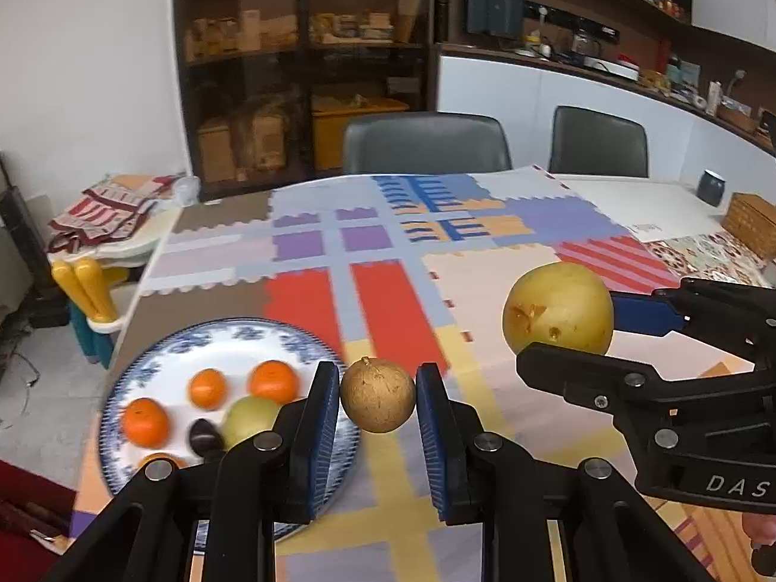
- Sorting items by how far they are from the camera, farthest first, does the small brown round fruit at pixel (x=376, y=387) come after the green fruit at pixel (x=253, y=414)?
- yes
- If a pointer landed on the green fruit at pixel (x=253, y=414) when it was meant for the small brown round fruit at pixel (x=376, y=387), which direction would correct it, left or right?
- right
- If this photo were mirrored left-to-right, would the small brown round fruit at pixel (x=376, y=387) then appear to the left of the green fruit at pixel (x=253, y=414)?
- yes
